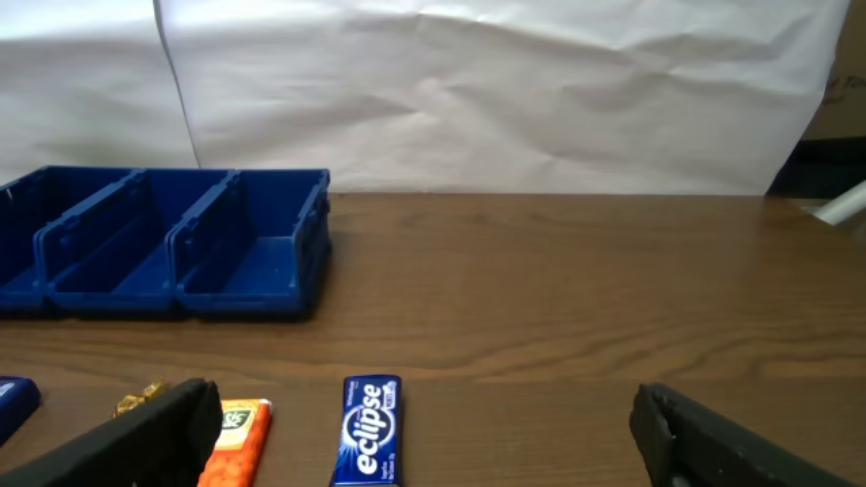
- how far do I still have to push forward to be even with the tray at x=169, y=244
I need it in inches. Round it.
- 9 inches
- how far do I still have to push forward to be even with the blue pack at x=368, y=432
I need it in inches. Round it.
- 4 inches
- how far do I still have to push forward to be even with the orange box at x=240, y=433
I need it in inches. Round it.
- 4 inches
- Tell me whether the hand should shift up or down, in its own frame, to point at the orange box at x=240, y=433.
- Down
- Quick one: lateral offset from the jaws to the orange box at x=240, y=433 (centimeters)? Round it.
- Left by 12 centimeters
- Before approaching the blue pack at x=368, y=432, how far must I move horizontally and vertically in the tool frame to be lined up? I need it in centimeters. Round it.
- Left by 4 centimeters, then down by 15 centimeters
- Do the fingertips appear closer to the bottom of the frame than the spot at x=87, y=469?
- No
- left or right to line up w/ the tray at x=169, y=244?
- Left
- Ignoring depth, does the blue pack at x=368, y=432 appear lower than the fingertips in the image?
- Yes
